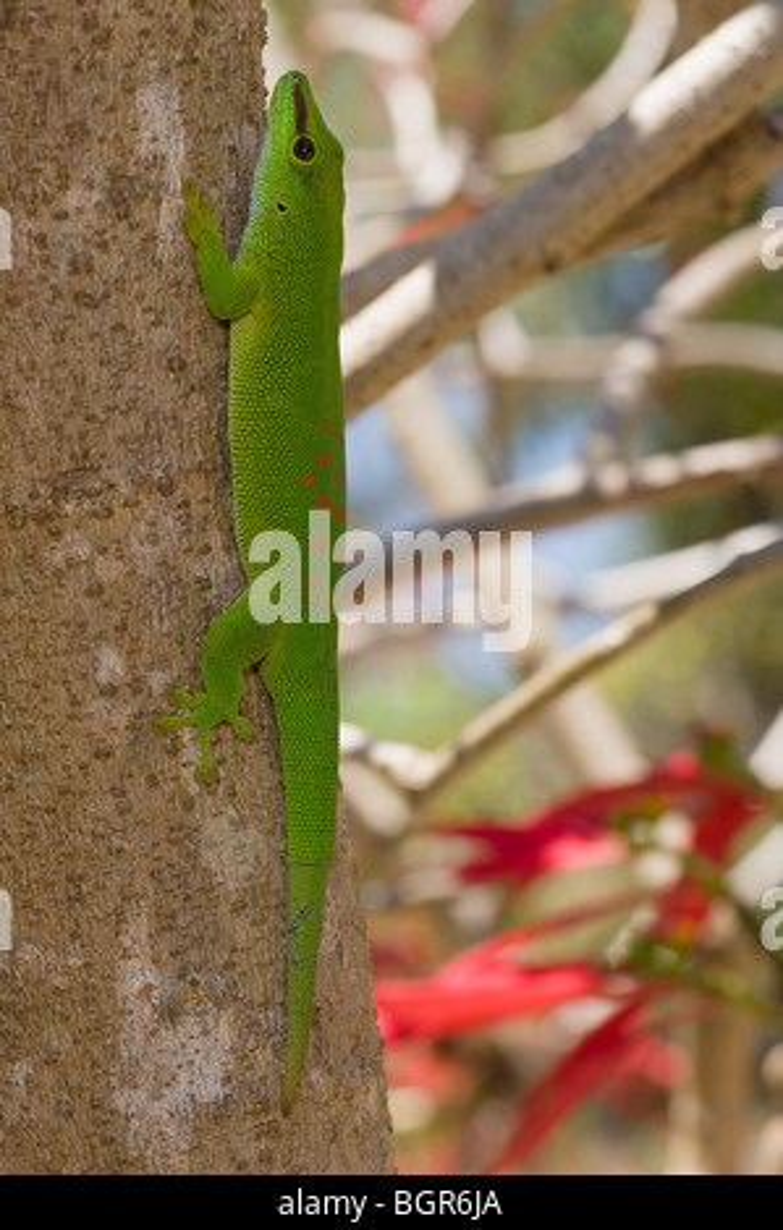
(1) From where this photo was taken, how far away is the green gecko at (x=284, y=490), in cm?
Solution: About 54.7 cm.
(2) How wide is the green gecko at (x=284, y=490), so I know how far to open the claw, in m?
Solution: About 0.023 m.
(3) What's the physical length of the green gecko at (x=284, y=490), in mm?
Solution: About 230 mm.
